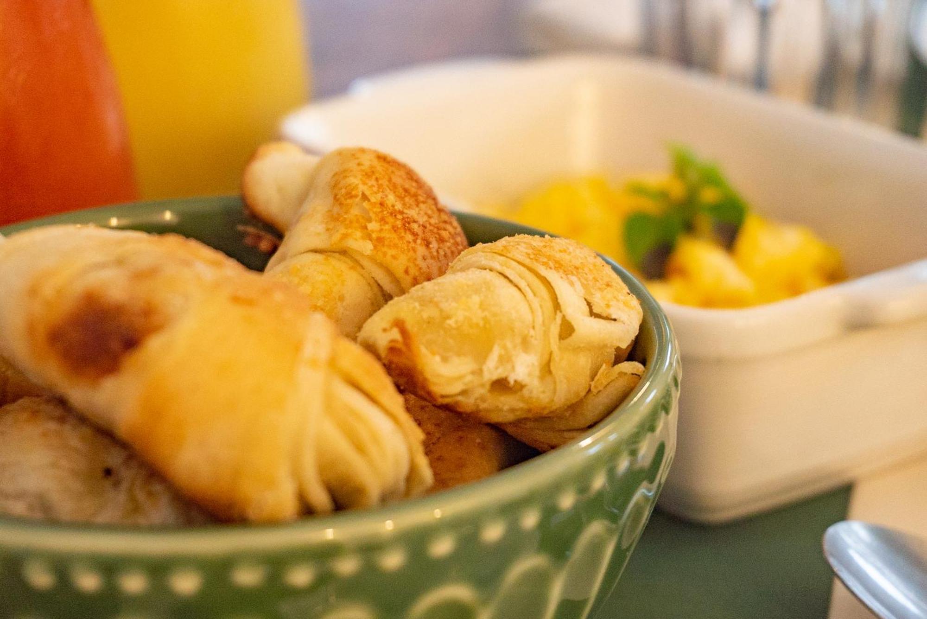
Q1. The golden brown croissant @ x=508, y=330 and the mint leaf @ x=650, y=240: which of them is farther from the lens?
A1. The mint leaf

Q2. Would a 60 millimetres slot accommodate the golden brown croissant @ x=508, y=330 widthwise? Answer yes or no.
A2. Yes

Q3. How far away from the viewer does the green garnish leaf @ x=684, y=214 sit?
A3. 53.7 centimetres

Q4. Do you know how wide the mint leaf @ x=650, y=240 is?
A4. 1.9 centimetres

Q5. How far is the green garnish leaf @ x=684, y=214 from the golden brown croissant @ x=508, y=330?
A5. 24.5 centimetres

